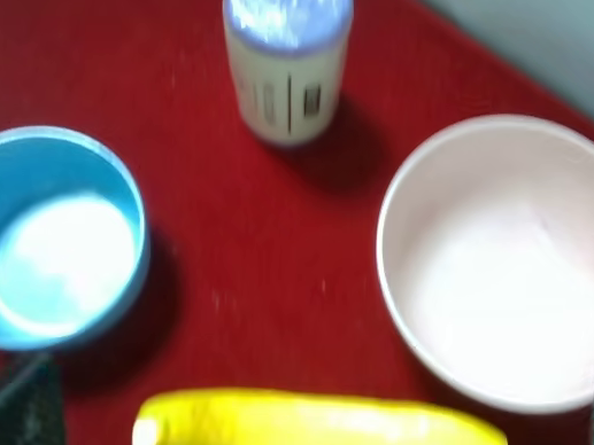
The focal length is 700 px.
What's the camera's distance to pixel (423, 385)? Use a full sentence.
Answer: The depth at pixel (423, 385) is 16.1 inches.
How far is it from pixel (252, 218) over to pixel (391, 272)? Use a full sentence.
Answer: distance from pixel (252, 218) to pixel (391, 272) is roughly 3.9 inches
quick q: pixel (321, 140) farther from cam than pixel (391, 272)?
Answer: Yes
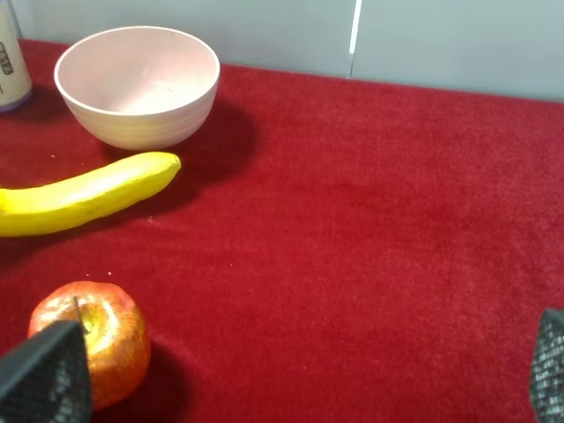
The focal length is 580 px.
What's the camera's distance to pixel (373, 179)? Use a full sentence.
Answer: The depth at pixel (373, 179) is 22.1 inches.
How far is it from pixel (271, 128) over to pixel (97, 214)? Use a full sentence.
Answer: distance from pixel (271, 128) to pixel (97, 214) is roughly 7.9 inches
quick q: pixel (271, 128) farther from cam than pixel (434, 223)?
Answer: Yes
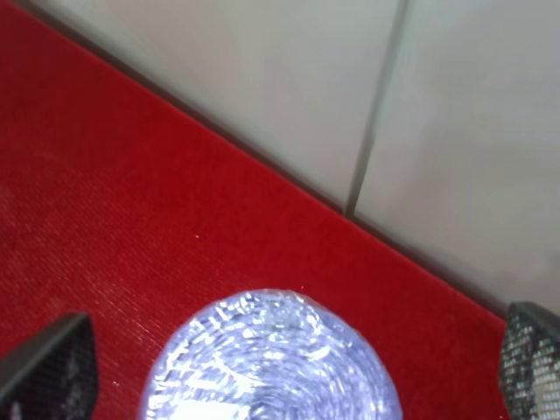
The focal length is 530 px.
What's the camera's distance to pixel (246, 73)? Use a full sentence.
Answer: The depth at pixel (246, 73) is 10.7 inches.
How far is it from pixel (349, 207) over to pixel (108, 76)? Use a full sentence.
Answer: distance from pixel (349, 207) to pixel (108, 76) is roughly 6.5 inches
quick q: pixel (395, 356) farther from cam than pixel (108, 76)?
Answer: No
